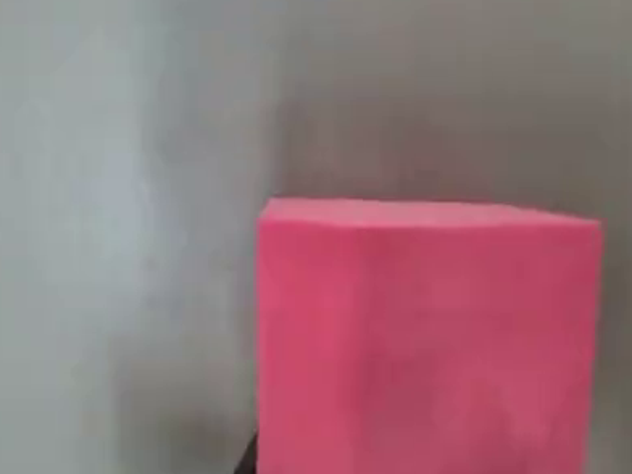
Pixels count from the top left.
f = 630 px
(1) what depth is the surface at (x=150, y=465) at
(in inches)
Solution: 6.5 inches
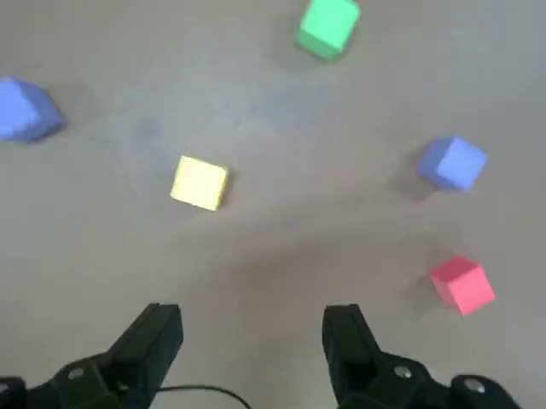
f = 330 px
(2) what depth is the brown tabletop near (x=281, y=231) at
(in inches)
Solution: 21.0 inches
